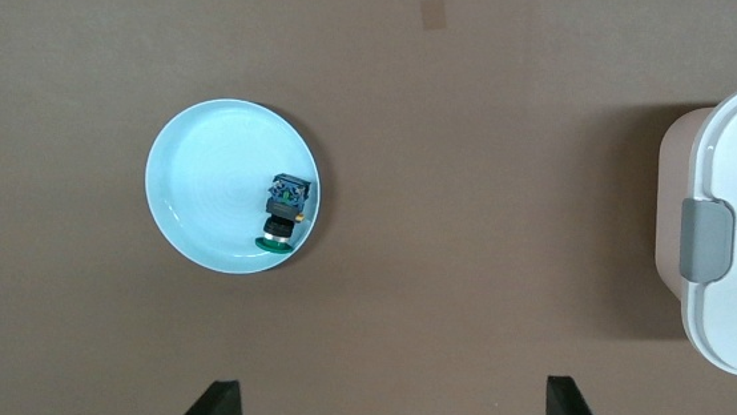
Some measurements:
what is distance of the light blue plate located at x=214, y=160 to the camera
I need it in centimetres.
The light blue plate located at x=214, y=160 sits about 54.9 centimetres away.
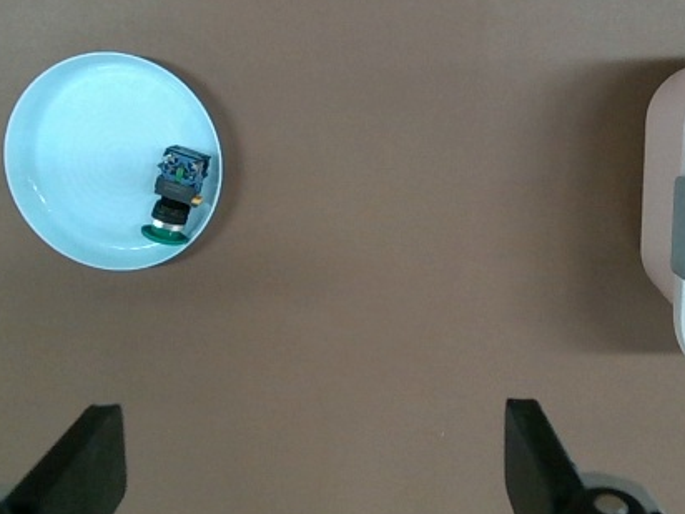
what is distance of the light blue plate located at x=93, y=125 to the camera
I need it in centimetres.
The light blue plate located at x=93, y=125 sits about 54.9 centimetres away.
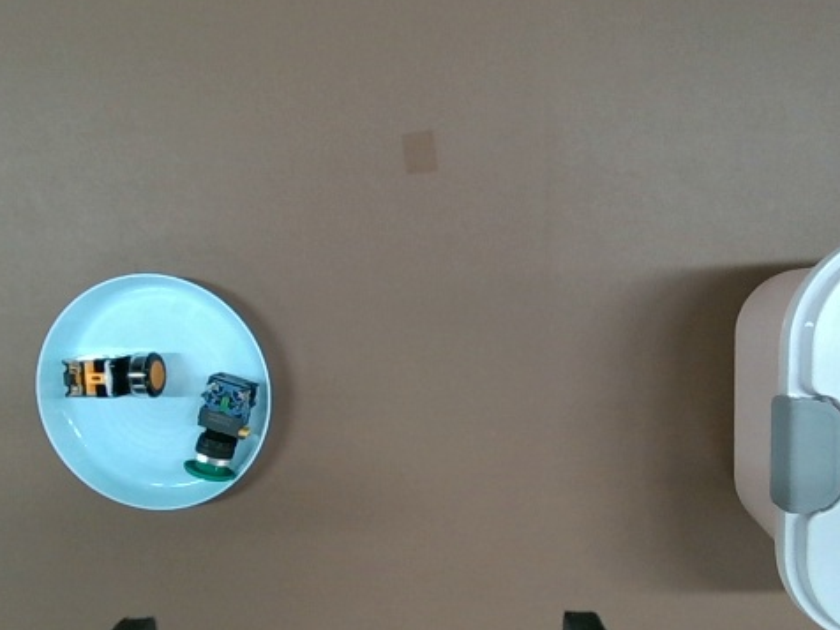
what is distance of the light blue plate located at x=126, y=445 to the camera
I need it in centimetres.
The light blue plate located at x=126, y=445 sits about 55.2 centimetres away.
